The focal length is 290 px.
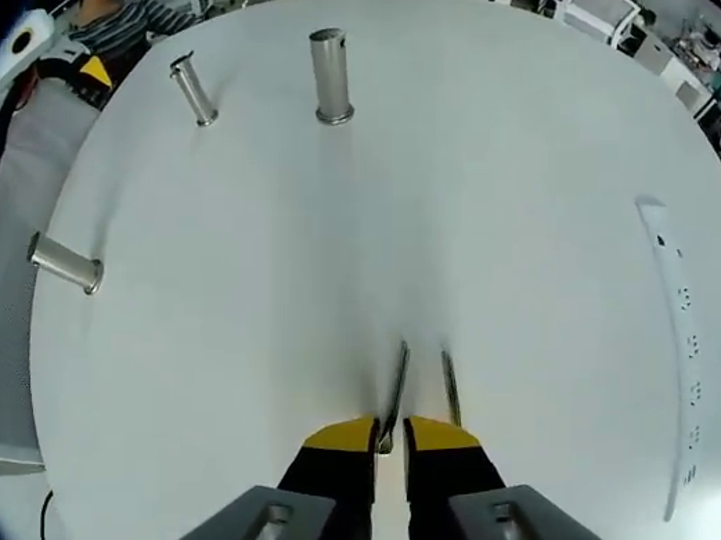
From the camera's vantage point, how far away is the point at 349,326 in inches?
5.42

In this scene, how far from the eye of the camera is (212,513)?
10.4 cm

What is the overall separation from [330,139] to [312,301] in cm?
10.7

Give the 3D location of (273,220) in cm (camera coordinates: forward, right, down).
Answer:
(15.9, -4.9, -2.8)

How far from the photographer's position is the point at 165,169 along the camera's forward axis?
180mm

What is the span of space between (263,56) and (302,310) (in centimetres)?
26.4

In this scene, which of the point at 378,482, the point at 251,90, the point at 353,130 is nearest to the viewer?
the point at 378,482

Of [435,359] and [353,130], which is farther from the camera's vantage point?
[353,130]

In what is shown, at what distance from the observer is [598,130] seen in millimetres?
191

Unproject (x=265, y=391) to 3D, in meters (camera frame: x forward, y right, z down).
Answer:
(0.128, -0.047, 0.057)

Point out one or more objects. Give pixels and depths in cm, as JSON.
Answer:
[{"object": "loose cotter pin", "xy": [399, 385], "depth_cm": 12.7}]

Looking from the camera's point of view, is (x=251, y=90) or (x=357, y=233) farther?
(x=251, y=90)

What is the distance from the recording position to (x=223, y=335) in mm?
137

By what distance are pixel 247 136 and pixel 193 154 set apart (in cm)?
4.5

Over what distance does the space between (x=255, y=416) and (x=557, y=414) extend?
15.7 cm

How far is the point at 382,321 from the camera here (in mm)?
138

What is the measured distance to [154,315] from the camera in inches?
5.59

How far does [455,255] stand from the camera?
14.8 centimetres
